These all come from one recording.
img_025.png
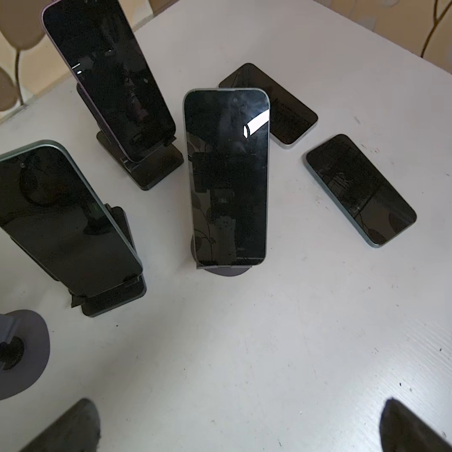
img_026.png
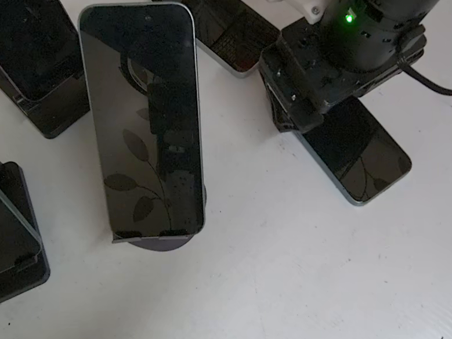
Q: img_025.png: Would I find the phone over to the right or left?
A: Right.
